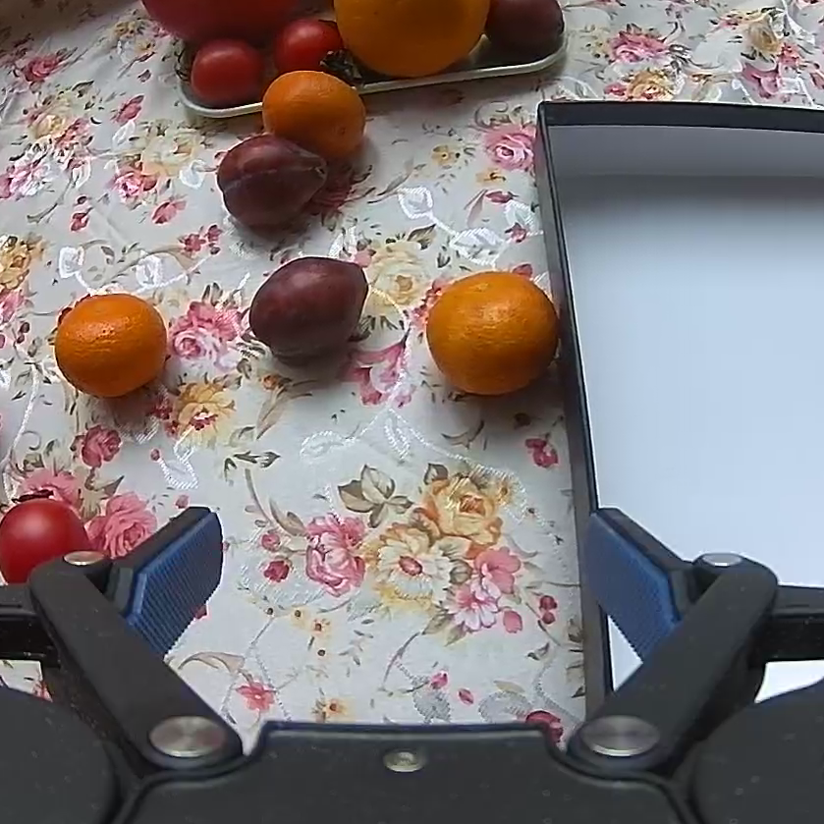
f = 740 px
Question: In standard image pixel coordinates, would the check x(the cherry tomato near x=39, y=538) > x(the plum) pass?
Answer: No

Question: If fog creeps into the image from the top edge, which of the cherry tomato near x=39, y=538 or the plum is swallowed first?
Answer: The plum

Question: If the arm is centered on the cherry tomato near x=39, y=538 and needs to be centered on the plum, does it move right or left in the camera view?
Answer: Right

